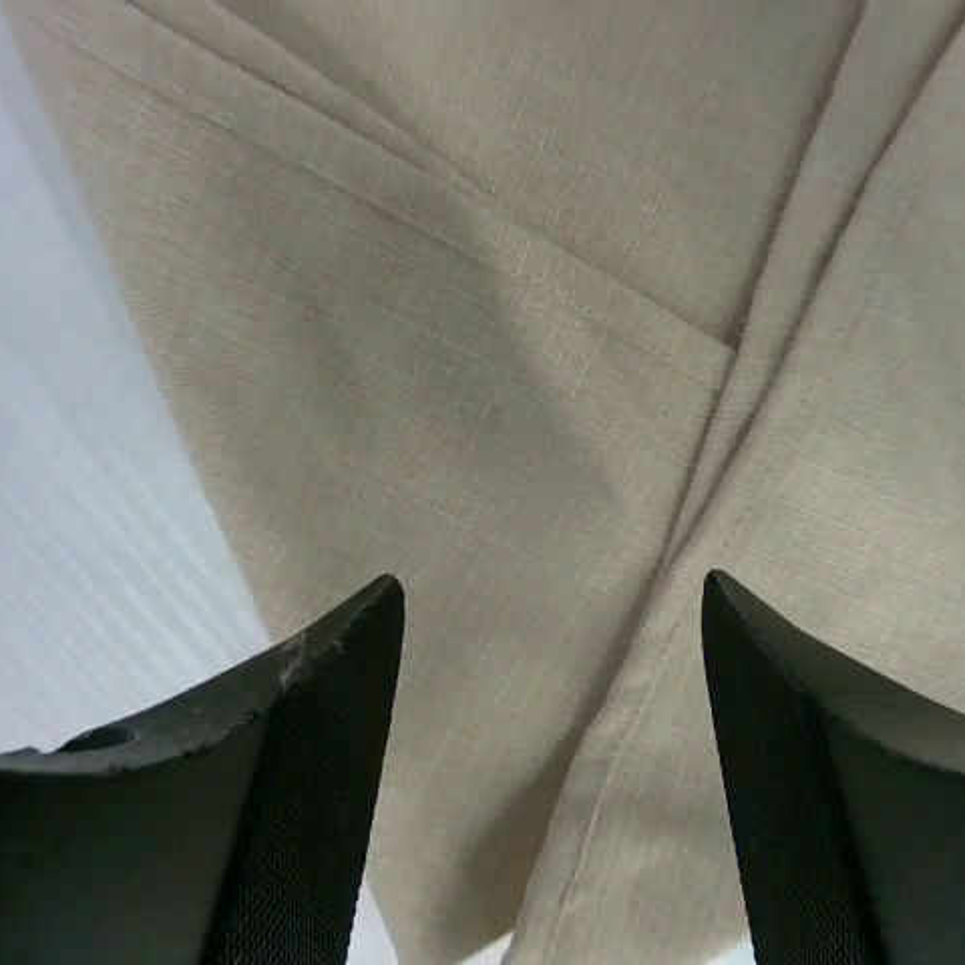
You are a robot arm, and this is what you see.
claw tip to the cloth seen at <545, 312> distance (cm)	5.6
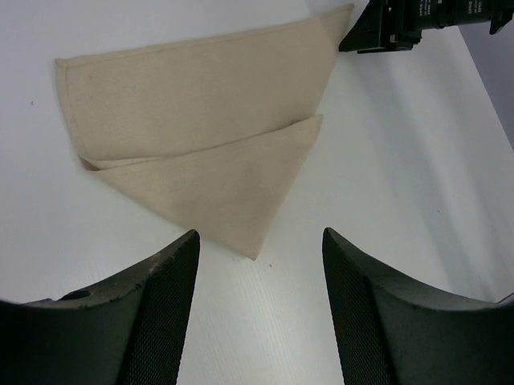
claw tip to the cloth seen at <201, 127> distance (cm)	31.3
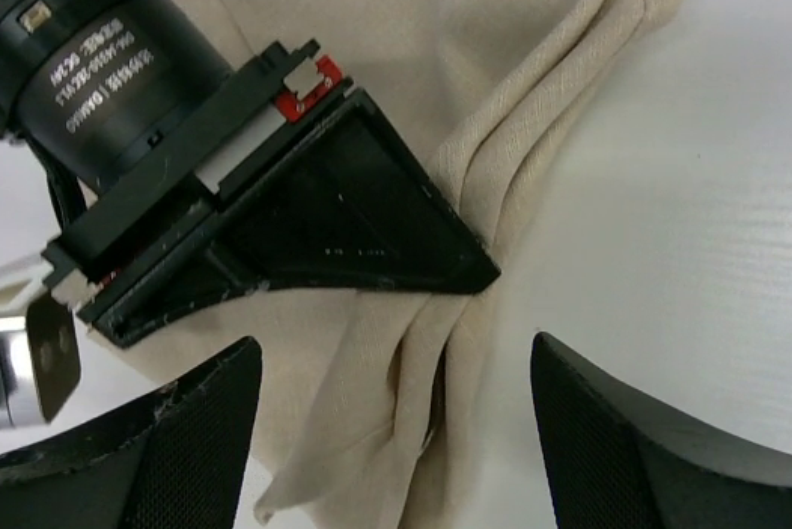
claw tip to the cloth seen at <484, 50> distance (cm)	12.8
